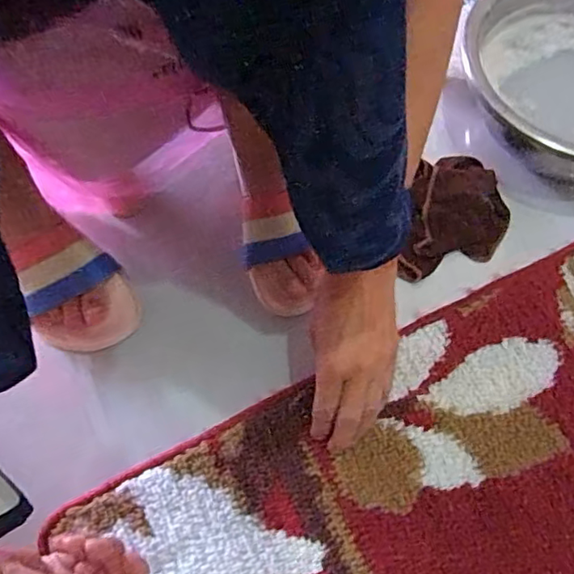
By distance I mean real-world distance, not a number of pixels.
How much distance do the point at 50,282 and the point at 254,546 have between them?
31.3 cm

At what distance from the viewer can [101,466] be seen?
528mm

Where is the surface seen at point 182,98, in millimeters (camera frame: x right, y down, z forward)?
(-93, -173, 553)

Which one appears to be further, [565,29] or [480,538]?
[565,29]

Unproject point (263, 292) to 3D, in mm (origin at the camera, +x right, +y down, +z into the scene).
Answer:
(-22, 7, 582)

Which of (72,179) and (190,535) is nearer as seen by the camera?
(190,535)

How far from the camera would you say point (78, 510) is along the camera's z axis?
502mm

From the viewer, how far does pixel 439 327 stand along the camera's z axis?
550mm

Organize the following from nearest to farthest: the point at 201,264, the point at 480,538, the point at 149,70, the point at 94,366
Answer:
1. the point at 480,538
2. the point at 149,70
3. the point at 94,366
4. the point at 201,264

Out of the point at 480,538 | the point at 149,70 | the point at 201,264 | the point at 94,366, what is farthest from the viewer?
the point at 201,264

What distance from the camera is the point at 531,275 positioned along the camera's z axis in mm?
568

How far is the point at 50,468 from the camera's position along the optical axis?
0.511 metres

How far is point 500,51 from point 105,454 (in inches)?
24.45

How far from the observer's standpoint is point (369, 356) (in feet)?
1.447

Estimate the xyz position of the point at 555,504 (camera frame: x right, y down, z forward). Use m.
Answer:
(0.240, 0.195, 0.463)

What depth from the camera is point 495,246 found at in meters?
0.593

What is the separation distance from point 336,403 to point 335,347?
0.052 meters

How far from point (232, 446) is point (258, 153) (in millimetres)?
274

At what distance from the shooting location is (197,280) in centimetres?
61.1

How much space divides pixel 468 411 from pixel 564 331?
13.6cm

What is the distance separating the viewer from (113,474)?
1.739ft

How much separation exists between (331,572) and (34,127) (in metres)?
0.440

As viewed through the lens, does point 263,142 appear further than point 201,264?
No
